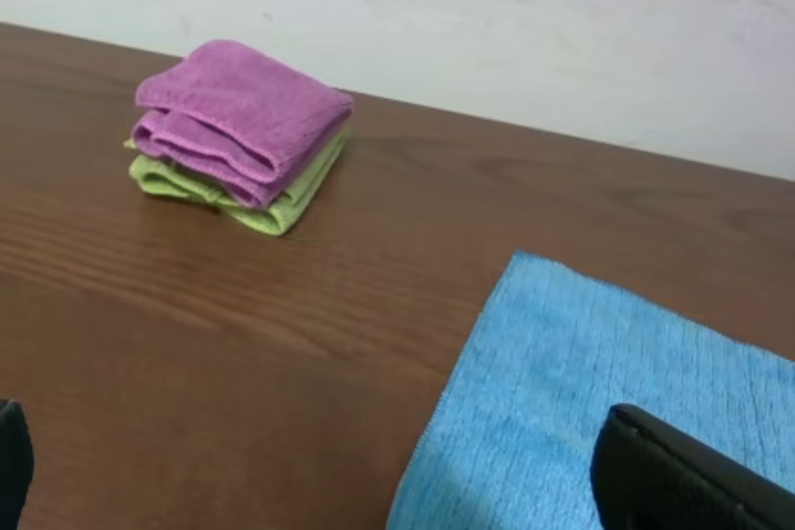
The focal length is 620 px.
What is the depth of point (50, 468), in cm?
25.4
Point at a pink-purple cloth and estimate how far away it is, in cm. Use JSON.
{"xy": [241, 120], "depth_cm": 38.2}
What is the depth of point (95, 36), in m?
0.685
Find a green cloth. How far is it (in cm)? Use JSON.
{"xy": [165, 180], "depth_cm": 41.5}
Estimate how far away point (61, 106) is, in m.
0.517
